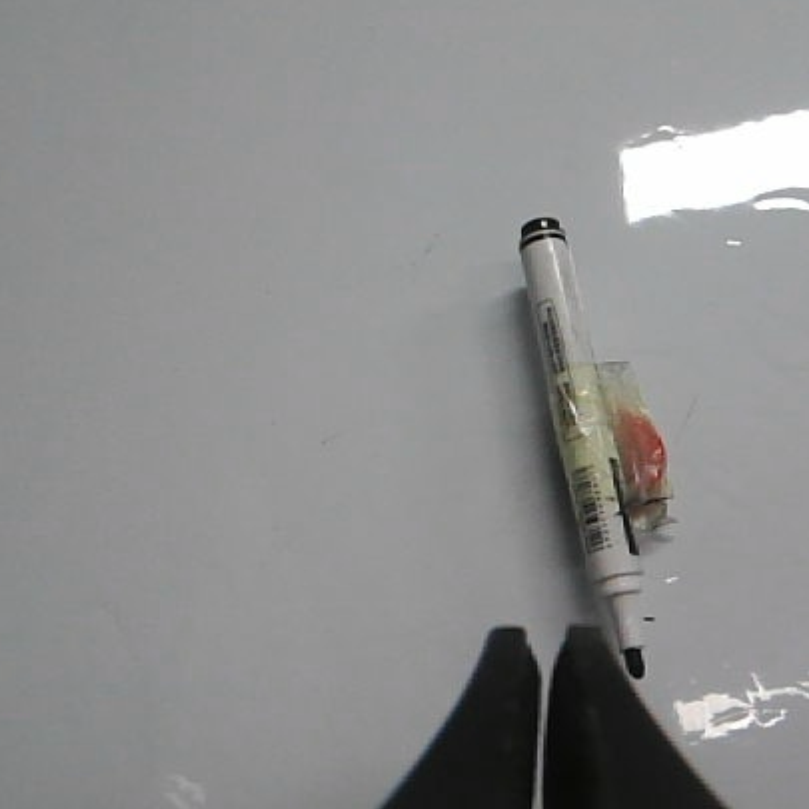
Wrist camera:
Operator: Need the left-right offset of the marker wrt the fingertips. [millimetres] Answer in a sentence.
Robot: My estimate is 12 mm to the right.
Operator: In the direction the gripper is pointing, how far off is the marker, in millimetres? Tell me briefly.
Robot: 159 mm forward.
